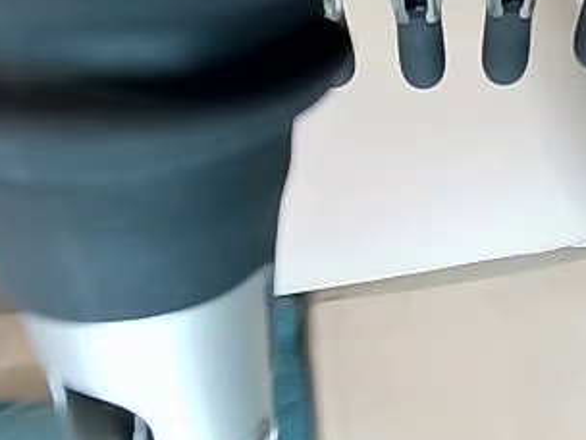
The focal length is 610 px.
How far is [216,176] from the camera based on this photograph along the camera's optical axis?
2.91 inches

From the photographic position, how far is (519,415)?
384 millimetres

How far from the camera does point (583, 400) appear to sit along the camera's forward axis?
13.71 inches

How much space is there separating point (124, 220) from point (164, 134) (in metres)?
0.015

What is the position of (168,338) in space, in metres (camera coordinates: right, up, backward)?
(-0.018, -0.018, -0.097)

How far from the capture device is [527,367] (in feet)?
1.248

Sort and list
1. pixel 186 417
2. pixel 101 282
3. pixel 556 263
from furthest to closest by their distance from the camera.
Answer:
pixel 556 263 → pixel 186 417 → pixel 101 282

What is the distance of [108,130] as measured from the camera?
63 mm

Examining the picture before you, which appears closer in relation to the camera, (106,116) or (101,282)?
(106,116)

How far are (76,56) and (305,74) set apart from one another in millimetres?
24

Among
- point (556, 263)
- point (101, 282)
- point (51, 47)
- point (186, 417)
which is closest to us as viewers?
point (51, 47)

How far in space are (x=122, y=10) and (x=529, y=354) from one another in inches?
14.95

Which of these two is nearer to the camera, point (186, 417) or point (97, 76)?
point (97, 76)

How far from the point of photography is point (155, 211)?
0.074m

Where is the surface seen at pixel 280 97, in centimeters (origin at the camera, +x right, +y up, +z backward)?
(-0.1, 1.4, -7.0)

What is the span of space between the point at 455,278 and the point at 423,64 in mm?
305

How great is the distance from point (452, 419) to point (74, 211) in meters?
0.413

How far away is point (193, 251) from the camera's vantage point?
0.270 feet

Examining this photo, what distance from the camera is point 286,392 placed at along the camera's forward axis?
560mm

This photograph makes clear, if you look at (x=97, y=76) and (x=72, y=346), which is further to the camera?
(x=72, y=346)

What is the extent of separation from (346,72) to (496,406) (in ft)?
1.232

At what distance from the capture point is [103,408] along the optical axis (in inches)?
4.48

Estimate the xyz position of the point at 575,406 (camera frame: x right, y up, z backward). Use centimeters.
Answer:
(17.1, -11.3, -35.2)
